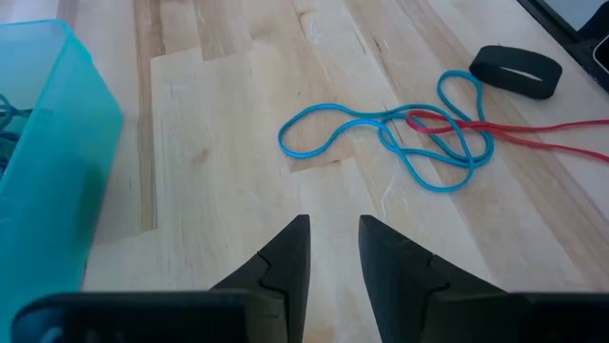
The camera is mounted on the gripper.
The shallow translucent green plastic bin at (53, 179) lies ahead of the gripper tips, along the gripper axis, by 2.0 inches.
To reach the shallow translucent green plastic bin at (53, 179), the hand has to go left.
